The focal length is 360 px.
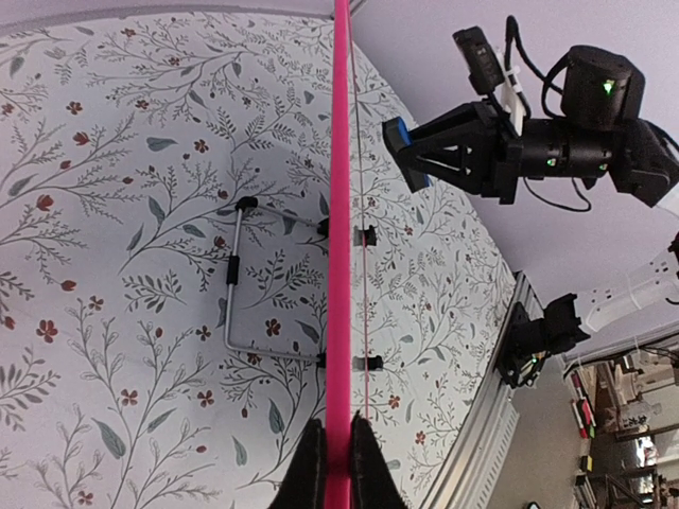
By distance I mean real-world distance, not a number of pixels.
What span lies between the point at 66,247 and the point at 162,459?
18.0 centimetres

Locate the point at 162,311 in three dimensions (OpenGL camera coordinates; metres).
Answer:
(-0.140, -0.050, -0.267)

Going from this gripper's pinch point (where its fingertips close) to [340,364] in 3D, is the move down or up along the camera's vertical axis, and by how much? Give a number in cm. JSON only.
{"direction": "up", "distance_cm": 2.3}

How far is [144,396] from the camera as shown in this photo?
23.1cm

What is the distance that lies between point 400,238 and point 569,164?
0.875 feet

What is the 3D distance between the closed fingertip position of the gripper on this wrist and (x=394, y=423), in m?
0.316

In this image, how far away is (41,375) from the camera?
0.611ft

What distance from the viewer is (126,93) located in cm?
31.3

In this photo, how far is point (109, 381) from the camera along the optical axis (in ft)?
0.717

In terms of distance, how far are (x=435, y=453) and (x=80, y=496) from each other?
38.2 centimetres

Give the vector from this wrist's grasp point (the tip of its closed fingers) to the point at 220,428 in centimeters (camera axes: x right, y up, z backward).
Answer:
(-9.4, -9.2, -16.3)

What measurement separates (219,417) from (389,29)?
0.791 metres

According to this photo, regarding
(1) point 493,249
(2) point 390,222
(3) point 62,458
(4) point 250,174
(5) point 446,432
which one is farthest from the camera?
(1) point 493,249

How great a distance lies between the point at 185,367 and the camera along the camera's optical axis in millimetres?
261

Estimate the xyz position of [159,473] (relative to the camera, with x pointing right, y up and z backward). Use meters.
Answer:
(-0.131, -0.166, -0.212)

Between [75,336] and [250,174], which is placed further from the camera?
[250,174]

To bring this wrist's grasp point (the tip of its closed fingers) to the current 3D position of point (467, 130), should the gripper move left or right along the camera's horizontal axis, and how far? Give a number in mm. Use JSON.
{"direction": "right", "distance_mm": 108}

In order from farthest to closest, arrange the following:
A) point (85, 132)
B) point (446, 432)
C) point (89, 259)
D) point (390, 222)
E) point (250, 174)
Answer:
point (390, 222), point (446, 432), point (250, 174), point (85, 132), point (89, 259)

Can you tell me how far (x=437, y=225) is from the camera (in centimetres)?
58.7

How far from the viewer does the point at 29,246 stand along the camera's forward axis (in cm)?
21.0

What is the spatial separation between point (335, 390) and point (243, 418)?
228mm

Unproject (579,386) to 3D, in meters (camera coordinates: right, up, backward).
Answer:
(0.673, -0.378, -0.796)

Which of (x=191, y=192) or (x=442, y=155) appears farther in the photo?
(x=191, y=192)

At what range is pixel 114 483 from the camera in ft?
0.614

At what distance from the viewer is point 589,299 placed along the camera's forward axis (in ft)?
1.594

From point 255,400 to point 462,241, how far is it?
0.468 m

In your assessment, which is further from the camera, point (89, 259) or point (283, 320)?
point (283, 320)
